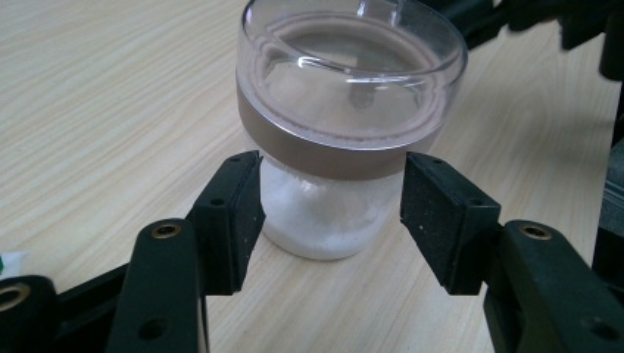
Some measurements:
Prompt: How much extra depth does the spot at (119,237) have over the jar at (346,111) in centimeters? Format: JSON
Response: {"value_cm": 6.8}

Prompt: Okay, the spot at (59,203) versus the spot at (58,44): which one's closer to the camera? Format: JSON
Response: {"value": "spot at (59,203)"}

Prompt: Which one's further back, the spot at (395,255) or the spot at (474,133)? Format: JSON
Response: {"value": "spot at (474,133)"}

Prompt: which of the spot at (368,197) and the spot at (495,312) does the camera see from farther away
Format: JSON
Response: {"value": "spot at (368,197)"}

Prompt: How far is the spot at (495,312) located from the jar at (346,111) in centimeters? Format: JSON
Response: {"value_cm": 6.6}

